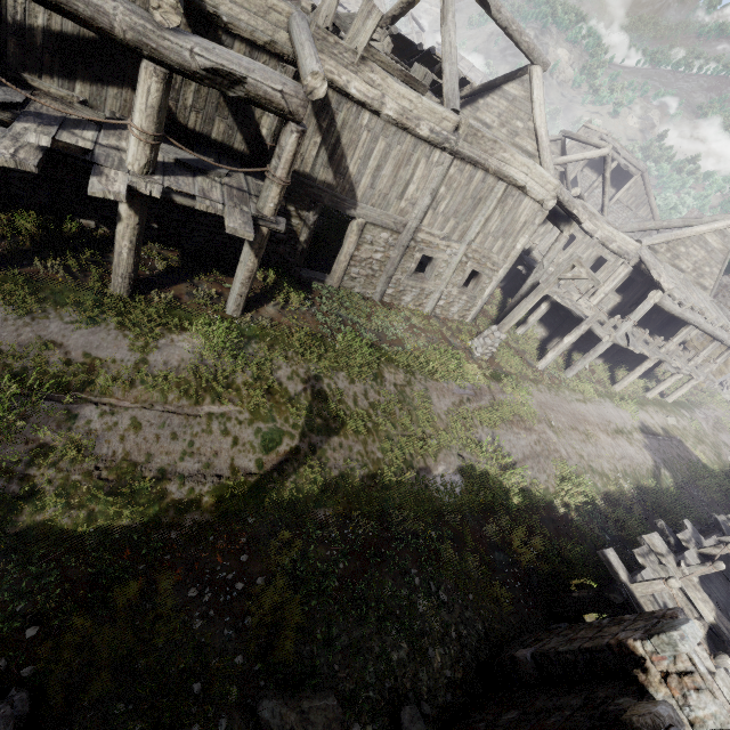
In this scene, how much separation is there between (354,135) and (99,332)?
739cm

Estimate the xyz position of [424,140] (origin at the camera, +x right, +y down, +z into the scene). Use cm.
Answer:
(162, -606, 987)

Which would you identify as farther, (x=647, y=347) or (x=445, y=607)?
(x=647, y=347)

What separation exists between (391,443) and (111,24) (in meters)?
8.52

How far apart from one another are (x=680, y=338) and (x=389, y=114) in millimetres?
18410

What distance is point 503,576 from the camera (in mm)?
8094

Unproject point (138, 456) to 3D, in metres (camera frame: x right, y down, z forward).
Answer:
(-3.62, 1.47, 5.84)

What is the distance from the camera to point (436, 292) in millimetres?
13891

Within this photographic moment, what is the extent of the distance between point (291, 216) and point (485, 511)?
9.32m

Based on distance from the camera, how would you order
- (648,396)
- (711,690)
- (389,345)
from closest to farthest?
(711,690) → (389,345) → (648,396)

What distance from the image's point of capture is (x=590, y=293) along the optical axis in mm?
17859

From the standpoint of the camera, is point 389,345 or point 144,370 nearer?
point 144,370

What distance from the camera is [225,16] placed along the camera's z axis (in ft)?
22.6

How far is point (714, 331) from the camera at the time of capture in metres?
19.0

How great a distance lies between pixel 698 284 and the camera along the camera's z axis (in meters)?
19.7

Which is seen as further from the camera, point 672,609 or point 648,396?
point 648,396

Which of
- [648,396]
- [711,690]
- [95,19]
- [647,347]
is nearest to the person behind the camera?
[711,690]

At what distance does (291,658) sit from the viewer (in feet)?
16.5

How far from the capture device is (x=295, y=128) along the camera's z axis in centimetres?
668

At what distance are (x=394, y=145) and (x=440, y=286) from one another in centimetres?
538

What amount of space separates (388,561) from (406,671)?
1.62 m

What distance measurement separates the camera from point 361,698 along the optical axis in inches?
209

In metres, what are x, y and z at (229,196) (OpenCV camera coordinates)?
(-2.74, -3.41, 7.40)
